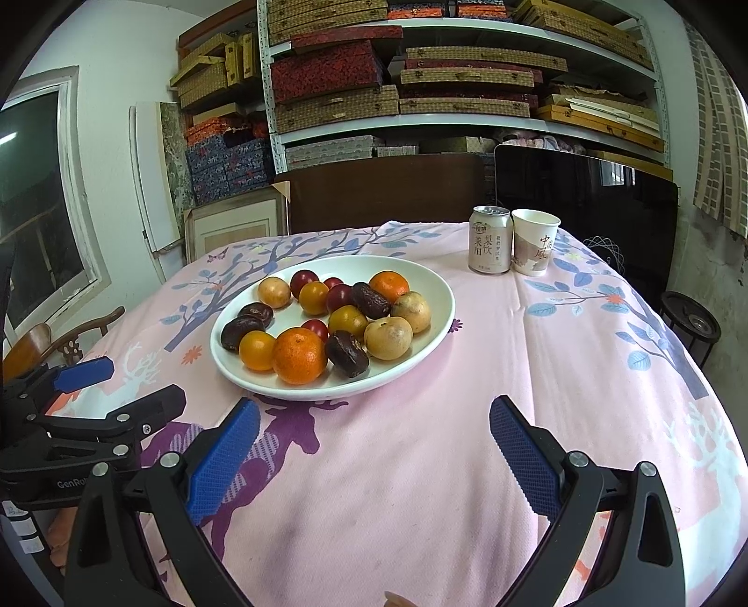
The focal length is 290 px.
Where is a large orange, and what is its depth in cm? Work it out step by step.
Position in the image: (299, 359)
Edges: (272, 356), (326, 356)
Apparent size = 326 − 272 = 54 px
Real size ≈ 4.3 cm
Distance = focal length × real size ÷ apparent size = 290 × 4.3 ÷ 54 = 23.1 cm
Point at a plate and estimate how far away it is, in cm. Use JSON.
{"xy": [351, 268], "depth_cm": 39.0}
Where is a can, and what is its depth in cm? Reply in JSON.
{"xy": [492, 226], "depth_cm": 35.0}
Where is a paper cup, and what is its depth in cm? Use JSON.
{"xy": [536, 228], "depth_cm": 32.3}
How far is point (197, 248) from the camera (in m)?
1.255
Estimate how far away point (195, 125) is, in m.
1.081
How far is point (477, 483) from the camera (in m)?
0.152
